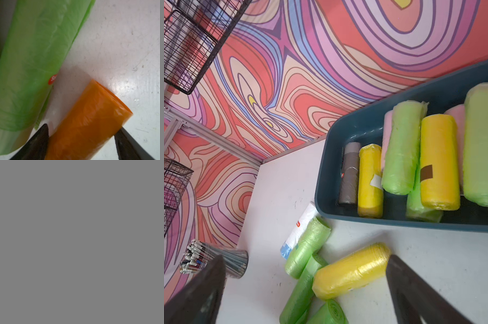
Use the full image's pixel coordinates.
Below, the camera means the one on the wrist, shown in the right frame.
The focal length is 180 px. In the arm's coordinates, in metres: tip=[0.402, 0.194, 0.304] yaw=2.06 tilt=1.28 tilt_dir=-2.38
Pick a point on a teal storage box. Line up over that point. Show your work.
Teal storage box: at (420, 224)
Spot straight below the gripper: (443, 307)
Gap right in the picture: about 0.024 m (measured in the arm's xy plane; from this camera angle, the point appears left of the landing spot)
Gap up in the picture: about 0.083 m
Picture right, in the arm's axes = (cos(yaw), sin(yaw)) = (cos(2.06), sin(2.06)) = (-0.470, 0.883)
Picture up, in the arm's axes = (-sin(yaw), cos(yaw)) = (-0.883, -0.470)
Move = gap right * picture right + gap up * picture up = 0.024 * (-0.470, 0.883) + 0.083 * (-0.883, -0.470) = (-0.085, -0.018) m
Goal = tip + move = (0.402, 0.194) + (-0.085, -0.018) = (0.317, 0.176) m
Length of the move = sqrt((-0.085)^2 + (-0.018)^2) = 0.087 m
Lined up to begin with (within 0.02 m)? 0.087 >= 0.02, so no
